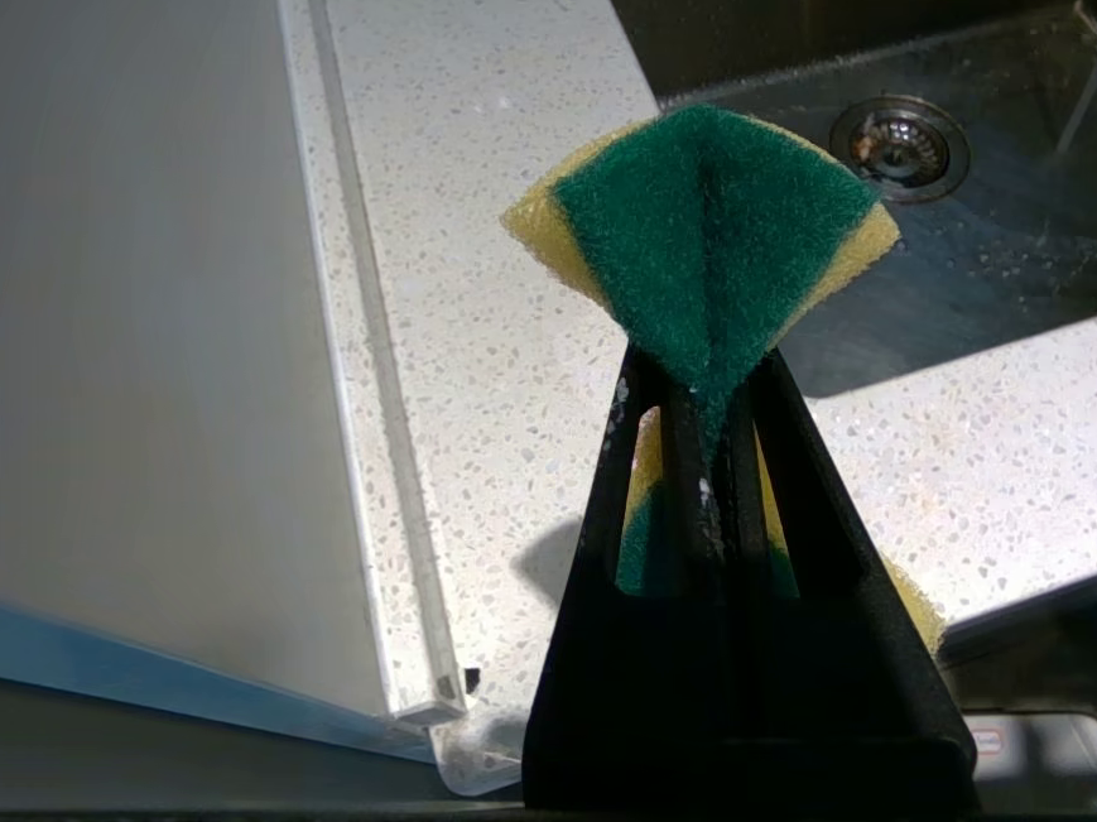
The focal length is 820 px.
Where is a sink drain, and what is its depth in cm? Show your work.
Position in the image: (898, 142)
Opposite edges: (855, 106), (955, 187)
Apparent size = √((955 − 855)² + (187 − 106)²) = 129 px
Real size ≈ 11.3 cm
Distance = focal length × real size / apparent size = 820 × 11.3 / 129 = 71.8 cm
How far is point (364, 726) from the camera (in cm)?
22.7
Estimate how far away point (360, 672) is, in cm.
23.7
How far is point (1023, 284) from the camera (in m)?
0.636
